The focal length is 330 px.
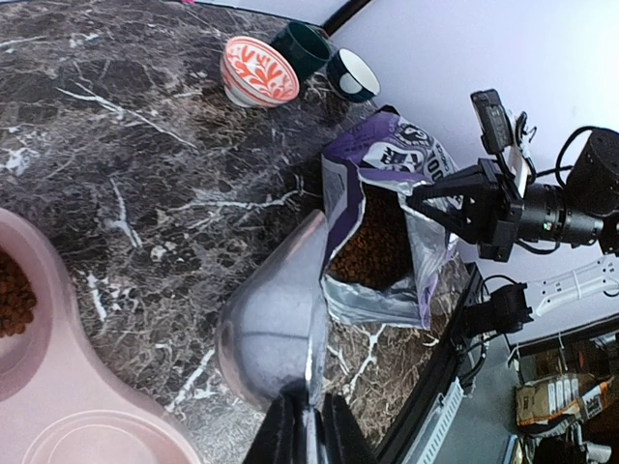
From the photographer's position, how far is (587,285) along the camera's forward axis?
16.07 inches

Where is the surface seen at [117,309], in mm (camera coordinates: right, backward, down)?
(-149, -237, 62)

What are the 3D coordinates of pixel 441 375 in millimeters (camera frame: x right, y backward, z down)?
(239, -496, 243)

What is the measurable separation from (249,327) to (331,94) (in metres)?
0.587

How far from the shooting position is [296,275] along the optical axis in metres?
0.101

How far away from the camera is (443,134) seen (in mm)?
721

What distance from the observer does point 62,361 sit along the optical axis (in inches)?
6.16

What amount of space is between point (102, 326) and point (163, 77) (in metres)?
0.292

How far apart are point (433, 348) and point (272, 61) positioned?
0.518 meters

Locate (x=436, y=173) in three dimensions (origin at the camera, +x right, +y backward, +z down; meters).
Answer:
(0.162, -0.370, -0.071)

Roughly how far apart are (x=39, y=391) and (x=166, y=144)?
0.264 metres

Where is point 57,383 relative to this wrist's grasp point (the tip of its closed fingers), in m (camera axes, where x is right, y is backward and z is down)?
(-0.150, -0.056, 0.037)

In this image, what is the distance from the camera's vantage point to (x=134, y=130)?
30.3 cm

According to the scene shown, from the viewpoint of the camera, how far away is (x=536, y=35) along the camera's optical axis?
0.500 meters

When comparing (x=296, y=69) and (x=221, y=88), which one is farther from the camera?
(x=296, y=69)

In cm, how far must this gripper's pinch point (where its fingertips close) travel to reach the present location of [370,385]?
33.5

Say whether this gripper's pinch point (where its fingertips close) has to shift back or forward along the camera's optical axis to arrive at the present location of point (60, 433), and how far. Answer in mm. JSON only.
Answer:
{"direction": "forward", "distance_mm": 71}

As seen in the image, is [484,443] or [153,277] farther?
[484,443]

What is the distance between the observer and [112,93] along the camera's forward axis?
0.976ft

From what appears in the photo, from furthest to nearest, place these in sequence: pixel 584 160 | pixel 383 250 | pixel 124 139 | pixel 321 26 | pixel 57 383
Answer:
pixel 321 26
pixel 383 250
pixel 124 139
pixel 584 160
pixel 57 383

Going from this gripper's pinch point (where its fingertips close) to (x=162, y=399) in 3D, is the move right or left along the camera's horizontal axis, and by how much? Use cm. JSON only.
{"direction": "left", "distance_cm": 11.5}

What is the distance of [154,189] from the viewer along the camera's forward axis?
11.71 inches

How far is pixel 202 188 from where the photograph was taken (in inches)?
13.18

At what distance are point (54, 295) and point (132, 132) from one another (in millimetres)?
195

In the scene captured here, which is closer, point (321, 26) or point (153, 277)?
point (153, 277)

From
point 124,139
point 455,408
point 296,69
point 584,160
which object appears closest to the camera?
point 584,160

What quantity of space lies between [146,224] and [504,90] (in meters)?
0.736
